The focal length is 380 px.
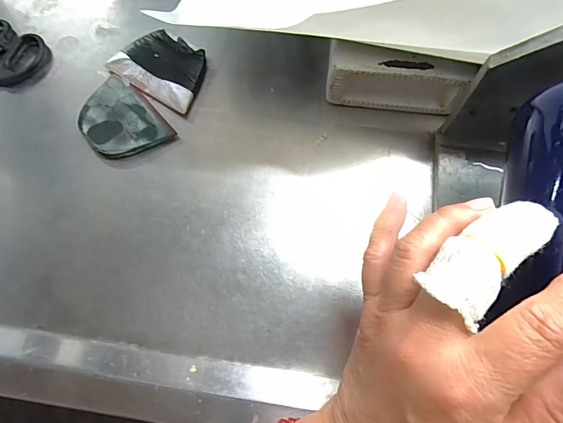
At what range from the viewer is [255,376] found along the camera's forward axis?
0.265 metres

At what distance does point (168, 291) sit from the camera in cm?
28.9

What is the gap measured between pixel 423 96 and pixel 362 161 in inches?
2.80

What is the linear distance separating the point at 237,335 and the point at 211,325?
0.067 feet

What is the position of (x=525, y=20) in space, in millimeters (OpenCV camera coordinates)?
(129, -101, 203)

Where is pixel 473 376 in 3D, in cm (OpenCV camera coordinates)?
(7.2, 6.1, 14.3)

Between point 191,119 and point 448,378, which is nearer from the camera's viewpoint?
point 448,378

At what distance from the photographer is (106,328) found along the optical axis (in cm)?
28.0

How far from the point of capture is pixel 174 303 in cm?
28.5

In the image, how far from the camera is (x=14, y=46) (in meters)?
0.356

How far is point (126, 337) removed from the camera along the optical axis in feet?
0.913

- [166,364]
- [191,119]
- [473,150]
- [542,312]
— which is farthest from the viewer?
[191,119]

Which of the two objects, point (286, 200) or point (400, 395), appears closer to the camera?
point (400, 395)

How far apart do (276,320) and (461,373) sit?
5.96 inches

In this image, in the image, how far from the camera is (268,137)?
320 millimetres

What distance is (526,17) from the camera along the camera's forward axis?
0.202 m

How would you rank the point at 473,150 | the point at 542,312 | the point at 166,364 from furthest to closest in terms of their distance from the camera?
1. the point at 473,150
2. the point at 166,364
3. the point at 542,312

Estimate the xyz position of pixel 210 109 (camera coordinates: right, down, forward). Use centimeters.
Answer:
(-6.1, -8.7, 32.8)

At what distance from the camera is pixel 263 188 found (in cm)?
30.5

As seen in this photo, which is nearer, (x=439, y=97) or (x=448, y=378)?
(x=448, y=378)

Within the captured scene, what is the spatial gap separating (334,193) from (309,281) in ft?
0.239

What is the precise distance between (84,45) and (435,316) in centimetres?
37.3

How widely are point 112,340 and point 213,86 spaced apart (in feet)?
0.721
